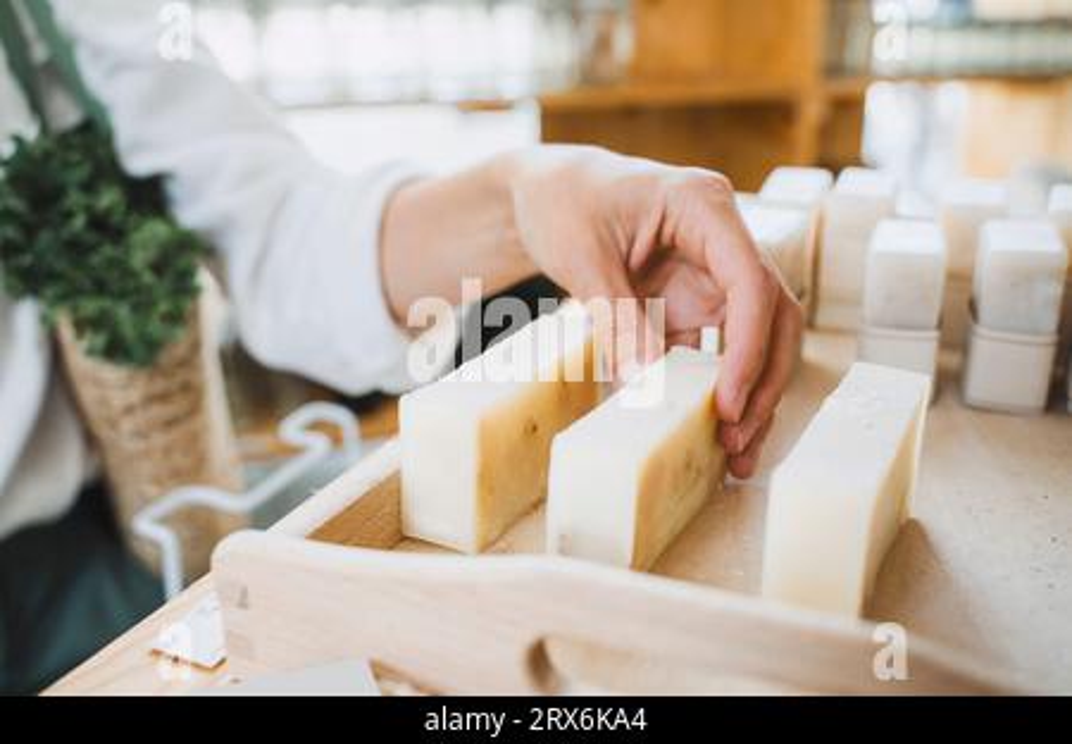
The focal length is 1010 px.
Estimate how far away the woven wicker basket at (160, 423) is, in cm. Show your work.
Edges: (59, 317), (195, 578)
Physical span ≈ 29.8 cm
Span in pixels = sqrt((195 - 59)^2 + (578 - 317)^2) = 294 px
Distance = focal length * physical span / span in pixels = 1010 * 29.8 / 294 = 102.4 cm
